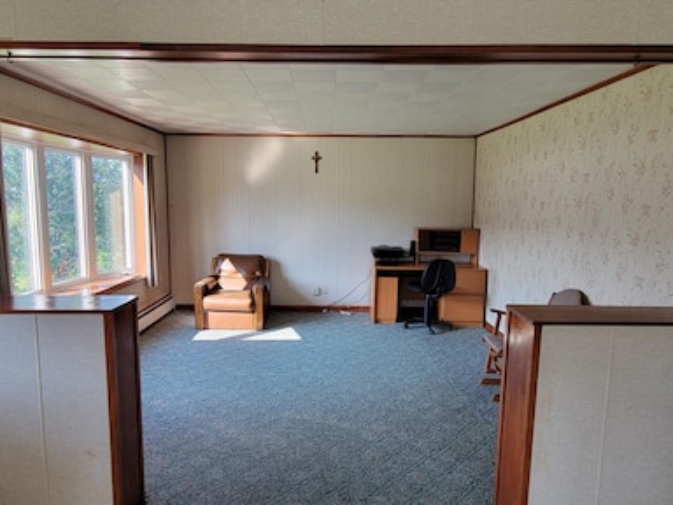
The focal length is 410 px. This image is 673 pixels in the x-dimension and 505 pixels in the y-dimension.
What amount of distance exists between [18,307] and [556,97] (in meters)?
3.73

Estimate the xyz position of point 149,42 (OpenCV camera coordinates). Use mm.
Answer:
(-672, -751, 1459)

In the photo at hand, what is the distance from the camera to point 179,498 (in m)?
1.98

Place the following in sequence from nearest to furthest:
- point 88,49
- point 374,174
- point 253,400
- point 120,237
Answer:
point 88,49 < point 253,400 < point 120,237 < point 374,174

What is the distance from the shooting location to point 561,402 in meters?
1.67

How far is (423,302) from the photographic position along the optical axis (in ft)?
17.5

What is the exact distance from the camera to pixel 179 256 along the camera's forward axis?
209 inches

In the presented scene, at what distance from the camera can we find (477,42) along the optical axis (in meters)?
1.50

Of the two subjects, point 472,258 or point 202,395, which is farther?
point 472,258

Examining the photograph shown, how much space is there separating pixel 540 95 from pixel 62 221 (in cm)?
417

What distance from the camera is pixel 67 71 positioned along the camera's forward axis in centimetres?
259

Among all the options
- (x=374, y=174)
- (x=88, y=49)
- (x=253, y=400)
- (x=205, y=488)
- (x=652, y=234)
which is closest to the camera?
(x=88, y=49)

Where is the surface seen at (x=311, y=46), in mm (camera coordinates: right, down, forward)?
(-95, -743, 1487)

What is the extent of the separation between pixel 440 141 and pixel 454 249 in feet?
4.54

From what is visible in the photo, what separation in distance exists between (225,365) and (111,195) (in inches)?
90.0

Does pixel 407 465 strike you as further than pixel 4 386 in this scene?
Yes

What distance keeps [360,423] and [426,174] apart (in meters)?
3.52

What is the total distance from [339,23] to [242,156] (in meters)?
3.91

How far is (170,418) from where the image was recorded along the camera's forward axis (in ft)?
8.82

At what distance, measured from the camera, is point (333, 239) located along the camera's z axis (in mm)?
5408

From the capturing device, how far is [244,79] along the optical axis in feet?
9.11

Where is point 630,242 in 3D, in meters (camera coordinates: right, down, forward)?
(1.80, -0.06, 2.62)

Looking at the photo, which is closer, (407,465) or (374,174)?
(407,465)
